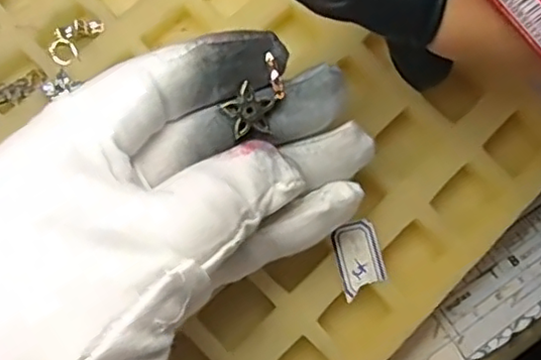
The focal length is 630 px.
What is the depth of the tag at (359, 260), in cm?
19.4
